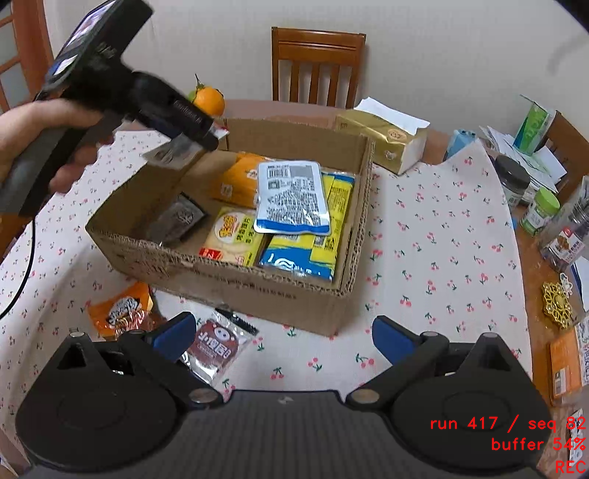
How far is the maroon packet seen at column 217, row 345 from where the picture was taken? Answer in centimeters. 22.7
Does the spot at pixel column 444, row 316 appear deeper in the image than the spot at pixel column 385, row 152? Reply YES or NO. NO
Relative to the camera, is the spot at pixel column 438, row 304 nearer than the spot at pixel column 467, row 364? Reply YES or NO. NO
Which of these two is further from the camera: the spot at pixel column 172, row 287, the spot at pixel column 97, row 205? spot at pixel column 97, row 205
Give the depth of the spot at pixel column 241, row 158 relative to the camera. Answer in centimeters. 34.0
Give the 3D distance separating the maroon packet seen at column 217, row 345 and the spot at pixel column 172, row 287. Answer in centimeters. 7.1
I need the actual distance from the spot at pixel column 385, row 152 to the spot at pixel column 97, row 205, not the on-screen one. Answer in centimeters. 45.5
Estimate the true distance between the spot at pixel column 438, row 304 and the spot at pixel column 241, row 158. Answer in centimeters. 29.6
